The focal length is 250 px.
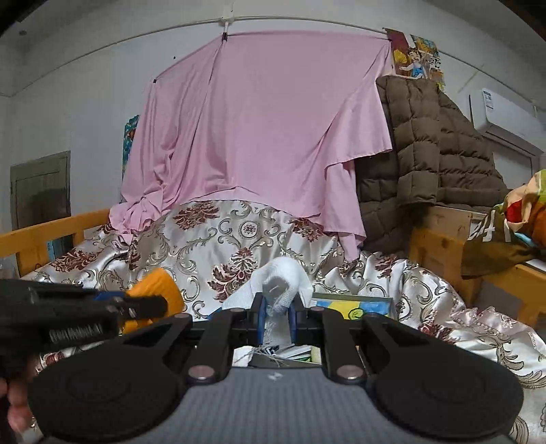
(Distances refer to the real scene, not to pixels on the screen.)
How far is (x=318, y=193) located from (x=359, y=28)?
106.7cm

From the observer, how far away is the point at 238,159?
109.7cm

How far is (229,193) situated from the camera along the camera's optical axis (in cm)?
92.8

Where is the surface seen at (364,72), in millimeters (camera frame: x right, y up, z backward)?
(451, 834, -1033)

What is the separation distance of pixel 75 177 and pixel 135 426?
5.836ft

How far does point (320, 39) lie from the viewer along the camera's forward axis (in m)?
1.045

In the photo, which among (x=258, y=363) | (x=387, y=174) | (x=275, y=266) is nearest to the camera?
(x=275, y=266)

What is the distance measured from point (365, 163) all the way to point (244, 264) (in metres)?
0.535

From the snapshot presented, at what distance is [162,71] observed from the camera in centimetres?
110.0

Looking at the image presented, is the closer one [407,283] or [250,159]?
[407,283]

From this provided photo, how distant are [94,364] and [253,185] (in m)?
1.081

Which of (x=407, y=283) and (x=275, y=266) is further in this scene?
(x=407, y=283)

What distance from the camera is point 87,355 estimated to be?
0.051 m

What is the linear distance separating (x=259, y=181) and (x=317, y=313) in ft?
3.423

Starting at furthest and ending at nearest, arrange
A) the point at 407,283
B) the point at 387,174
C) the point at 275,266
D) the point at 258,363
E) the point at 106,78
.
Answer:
the point at 106,78, the point at 387,174, the point at 407,283, the point at 258,363, the point at 275,266

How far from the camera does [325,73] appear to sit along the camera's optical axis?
105.5 centimetres

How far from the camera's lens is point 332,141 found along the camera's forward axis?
34.72 inches

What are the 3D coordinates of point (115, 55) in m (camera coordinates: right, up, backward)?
(-1.025, 1.156, -1.052)

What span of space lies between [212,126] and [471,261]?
3.795 ft

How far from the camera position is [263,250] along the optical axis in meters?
0.713

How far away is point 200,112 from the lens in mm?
1100

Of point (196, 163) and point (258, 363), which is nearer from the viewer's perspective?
point (258, 363)

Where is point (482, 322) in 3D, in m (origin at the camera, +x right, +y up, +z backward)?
(0.360, -0.149, -0.314)
